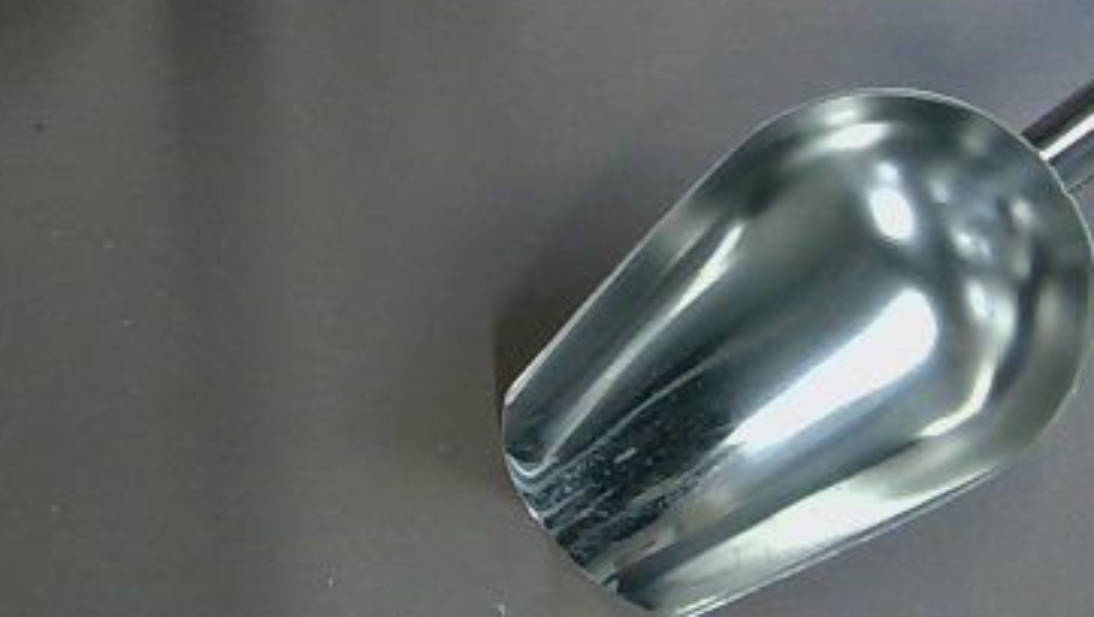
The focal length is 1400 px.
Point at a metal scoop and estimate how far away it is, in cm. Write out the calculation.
Location: (853, 322)
Edges: (836, 97), (1088, 349)
Size in pixels = √((1088 − 836)² + (349 − 97)²) = 356 px
Actual size ≈ 8.3 cm
Distance = focal length × actual size / size in pixels = 1400 × 8.3 / 356 = 32.6 cm
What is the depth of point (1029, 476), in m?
0.363
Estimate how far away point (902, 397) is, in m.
0.341
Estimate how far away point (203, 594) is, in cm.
35.2
